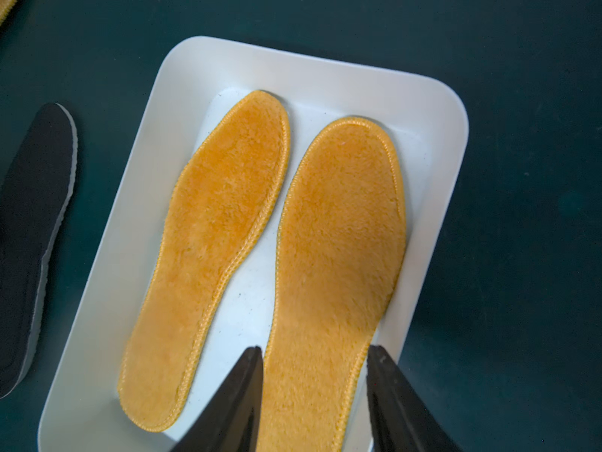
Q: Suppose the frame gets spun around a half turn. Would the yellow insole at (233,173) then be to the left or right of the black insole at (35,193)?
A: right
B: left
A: B
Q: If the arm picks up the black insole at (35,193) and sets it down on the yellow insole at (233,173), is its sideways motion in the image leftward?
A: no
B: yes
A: A
